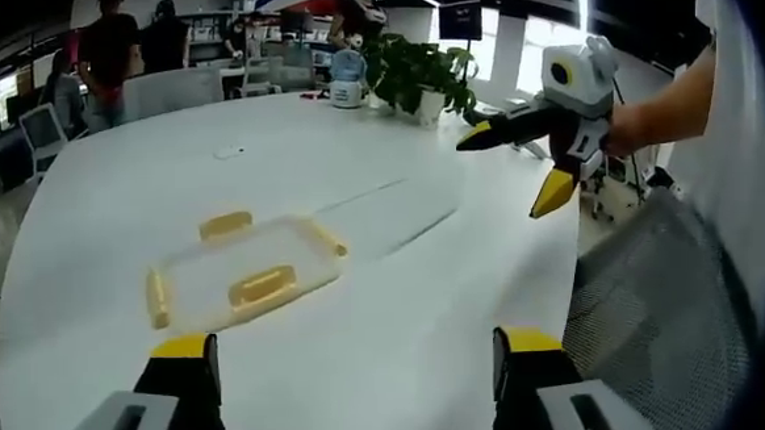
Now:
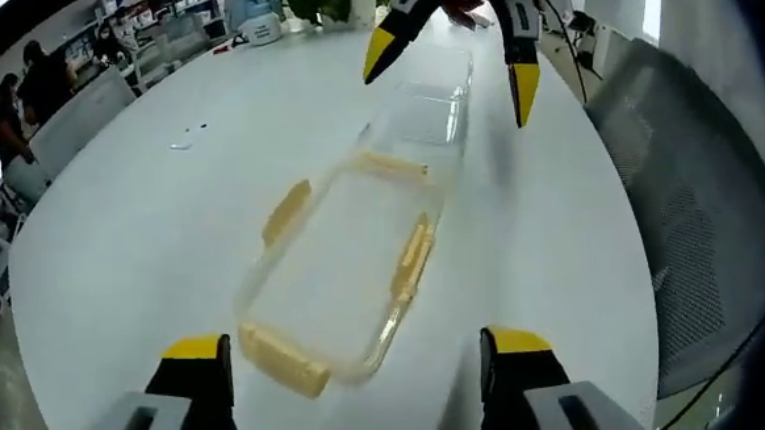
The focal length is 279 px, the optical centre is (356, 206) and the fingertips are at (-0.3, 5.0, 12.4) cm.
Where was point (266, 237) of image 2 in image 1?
[203, 233]
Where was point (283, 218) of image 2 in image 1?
[220, 229]
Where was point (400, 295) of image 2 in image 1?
[236, 306]
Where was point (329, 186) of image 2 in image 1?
[268, 229]
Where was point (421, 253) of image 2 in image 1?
[274, 293]
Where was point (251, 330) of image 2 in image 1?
[156, 279]
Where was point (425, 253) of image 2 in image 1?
[279, 296]
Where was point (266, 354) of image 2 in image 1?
[153, 295]
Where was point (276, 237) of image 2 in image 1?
[210, 236]
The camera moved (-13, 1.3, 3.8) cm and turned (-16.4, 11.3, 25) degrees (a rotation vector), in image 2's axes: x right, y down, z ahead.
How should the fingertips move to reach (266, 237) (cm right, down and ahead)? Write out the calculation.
Same point in image 1: (203, 233)
Lens distortion: too large to triangulate
Depth by eye ≈ 18.8 cm
Right of the camera ≈ -6.3 cm
Down from the camera ≈ 2.2 cm
Offset = (right, down, depth) - fingertips = (-6.3, 2.2, 18.8) - (-0.3, 5.0, 12.4) = (-6.0, -2.8, 6.4) cm
Is that point where the fingertips would close? no
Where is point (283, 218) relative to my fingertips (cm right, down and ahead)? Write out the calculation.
Same point in image 1: (220, 229)
Lens distortion: too large to triangulate
Depth by eye ≈ 19.7 cm
Right of the camera ≈ -5.3 cm
Down from the camera ≈ 0.9 cm
Offset = (right, down, depth) - fingertips = (-5.3, 0.9, 19.7) - (-0.3, 5.0, 12.4) = (-5.0, -4.1, 7.3) cm
Is that point where the fingertips would close? no
